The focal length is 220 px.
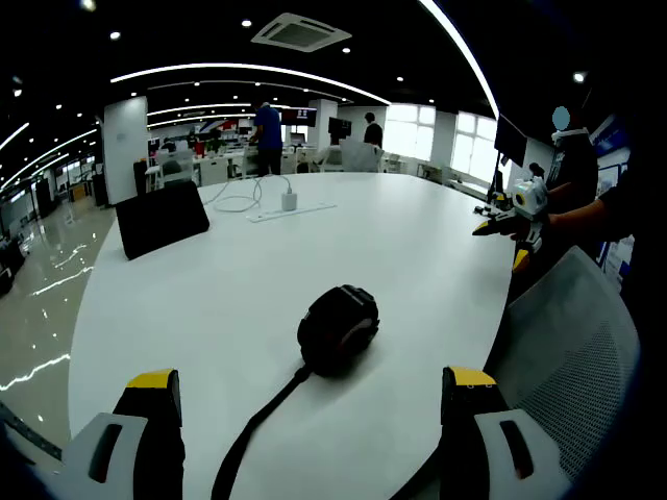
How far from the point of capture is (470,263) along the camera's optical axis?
0.47 m

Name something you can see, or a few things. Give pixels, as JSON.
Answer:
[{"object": "long ceiling light strips", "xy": [250, 67]}]

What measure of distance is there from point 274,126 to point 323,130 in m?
4.02

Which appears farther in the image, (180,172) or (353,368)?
(180,172)

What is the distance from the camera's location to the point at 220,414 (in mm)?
165

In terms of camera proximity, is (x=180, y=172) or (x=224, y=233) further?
(x=180, y=172)

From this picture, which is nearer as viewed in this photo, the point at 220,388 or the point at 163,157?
the point at 220,388

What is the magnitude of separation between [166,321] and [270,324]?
15.6cm

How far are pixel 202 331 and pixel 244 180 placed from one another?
97.0 centimetres

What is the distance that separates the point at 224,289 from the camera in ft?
1.08

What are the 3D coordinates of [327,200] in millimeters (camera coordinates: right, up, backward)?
(26, 229, -780)

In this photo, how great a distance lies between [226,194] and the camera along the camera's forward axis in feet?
2.66

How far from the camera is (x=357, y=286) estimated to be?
1.180 feet

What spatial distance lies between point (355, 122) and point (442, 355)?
25.152 ft

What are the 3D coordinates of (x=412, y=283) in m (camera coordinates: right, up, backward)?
(0.165, -0.036, -0.376)

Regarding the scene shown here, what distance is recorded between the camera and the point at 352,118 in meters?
6.20

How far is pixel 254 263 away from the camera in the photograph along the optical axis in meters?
0.40

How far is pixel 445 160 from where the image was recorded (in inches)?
176.98
